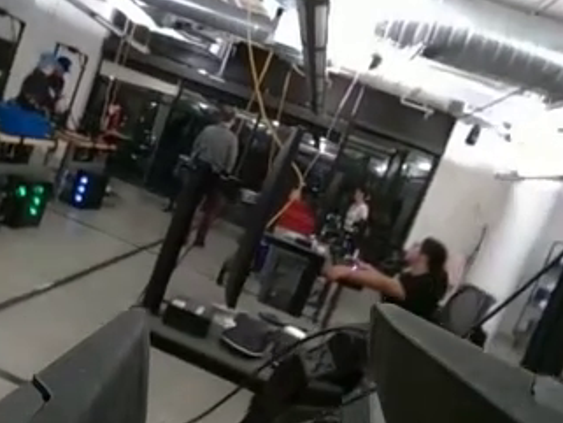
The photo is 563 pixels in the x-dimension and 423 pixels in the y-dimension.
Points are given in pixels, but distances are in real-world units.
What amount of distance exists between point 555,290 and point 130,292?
12.648 ft

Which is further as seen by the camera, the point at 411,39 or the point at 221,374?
the point at 411,39

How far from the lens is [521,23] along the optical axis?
4.23 meters

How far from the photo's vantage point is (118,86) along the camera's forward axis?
222.48 inches

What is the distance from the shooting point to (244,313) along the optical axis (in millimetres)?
1511

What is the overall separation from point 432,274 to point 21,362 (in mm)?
2375

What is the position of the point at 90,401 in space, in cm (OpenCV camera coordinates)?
(-2.2, 2.2, 6.3)

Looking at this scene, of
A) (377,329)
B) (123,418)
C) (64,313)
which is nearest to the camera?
(123,418)

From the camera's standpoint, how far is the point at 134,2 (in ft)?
18.09

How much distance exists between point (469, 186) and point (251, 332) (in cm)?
446.0

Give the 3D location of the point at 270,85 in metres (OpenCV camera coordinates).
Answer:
(-0.124, -1.231, 5.614)

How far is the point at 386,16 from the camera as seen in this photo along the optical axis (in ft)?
14.19

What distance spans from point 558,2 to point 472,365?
179.84 inches

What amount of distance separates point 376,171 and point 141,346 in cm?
553.2

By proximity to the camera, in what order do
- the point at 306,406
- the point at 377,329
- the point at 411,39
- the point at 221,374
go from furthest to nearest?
1. the point at 411,39
2. the point at 221,374
3. the point at 306,406
4. the point at 377,329

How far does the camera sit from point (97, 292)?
402.0 centimetres

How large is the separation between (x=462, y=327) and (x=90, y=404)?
380.9cm

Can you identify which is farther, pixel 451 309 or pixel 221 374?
pixel 451 309

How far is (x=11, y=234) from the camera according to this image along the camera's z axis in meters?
4.46

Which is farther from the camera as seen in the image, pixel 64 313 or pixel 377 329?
pixel 64 313

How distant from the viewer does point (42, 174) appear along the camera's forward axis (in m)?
4.99

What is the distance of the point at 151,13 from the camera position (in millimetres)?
5566

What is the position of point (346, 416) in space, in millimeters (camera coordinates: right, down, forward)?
(146, 478, 1338)
